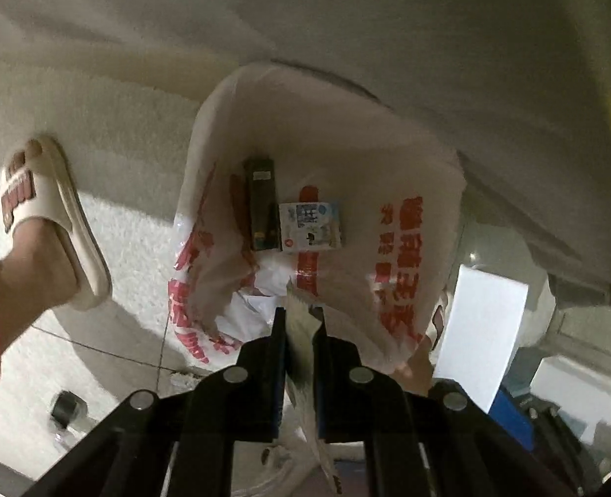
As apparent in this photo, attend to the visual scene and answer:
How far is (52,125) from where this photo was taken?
0.282 metres

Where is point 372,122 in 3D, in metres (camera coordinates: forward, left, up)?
(0.238, -0.058, 0.107)

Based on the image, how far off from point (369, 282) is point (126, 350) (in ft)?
1.188

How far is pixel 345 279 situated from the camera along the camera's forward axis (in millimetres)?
377

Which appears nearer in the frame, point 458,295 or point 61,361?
point 458,295

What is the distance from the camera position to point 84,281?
332 millimetres

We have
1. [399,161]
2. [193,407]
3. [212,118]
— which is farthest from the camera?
[399,161]

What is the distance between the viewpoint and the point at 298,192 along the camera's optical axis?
39.5cm

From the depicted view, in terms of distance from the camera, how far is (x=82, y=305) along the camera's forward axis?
1.126 feet

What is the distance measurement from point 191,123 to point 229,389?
36.9 cm

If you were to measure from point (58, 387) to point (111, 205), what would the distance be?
336mm

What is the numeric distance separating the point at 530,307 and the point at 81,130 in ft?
3.729

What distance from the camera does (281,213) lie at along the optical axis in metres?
0.363

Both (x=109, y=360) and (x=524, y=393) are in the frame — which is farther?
(x=524, y=393)

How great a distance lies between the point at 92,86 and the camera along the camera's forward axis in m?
0.292

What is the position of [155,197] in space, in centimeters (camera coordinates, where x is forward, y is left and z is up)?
(35.8, 19.5, 6.6)

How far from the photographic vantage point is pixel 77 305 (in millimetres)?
340

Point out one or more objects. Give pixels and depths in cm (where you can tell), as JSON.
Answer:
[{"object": "tiled floor", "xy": [115, 146], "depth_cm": 32.4}, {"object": "white sheet", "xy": [302, 8]}, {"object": "small blue-and-white carton", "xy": [309, 226], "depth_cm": 37.4}, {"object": "white plastic bag", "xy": [400, 185], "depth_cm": 31.2}, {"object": "cream slipper", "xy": [50, 215], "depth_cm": 25.7}, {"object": "dark box", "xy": [261, 205], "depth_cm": 37.3}]
